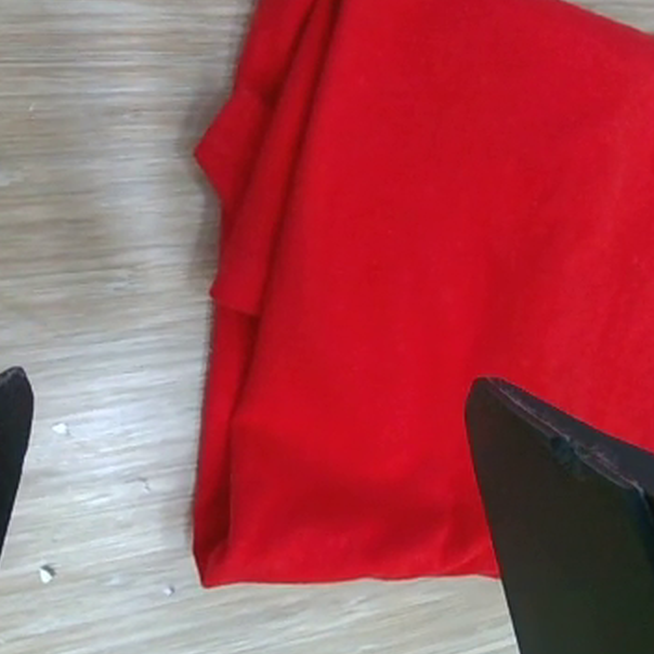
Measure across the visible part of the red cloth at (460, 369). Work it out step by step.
Physical size ~ 20.8 cm
Endpoints: (399, 577), (567, 5)
Size in the image = sqrt((567 - 399)**2 + (577 - 5)**2) = 596 px
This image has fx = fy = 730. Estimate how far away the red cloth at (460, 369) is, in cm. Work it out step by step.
Distance from the camera = focal length * physical size / size in the image = 730 * 20.8 / 596 = 25.5 cm
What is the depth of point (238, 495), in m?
0.249
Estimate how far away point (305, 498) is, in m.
0.254
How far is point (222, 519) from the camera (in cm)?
25.8
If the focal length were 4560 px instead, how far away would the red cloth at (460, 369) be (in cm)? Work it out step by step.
Distance from the camera = focal length * physical size / size in the image = 4560 * 20.8 / 596 = 159.1 cm
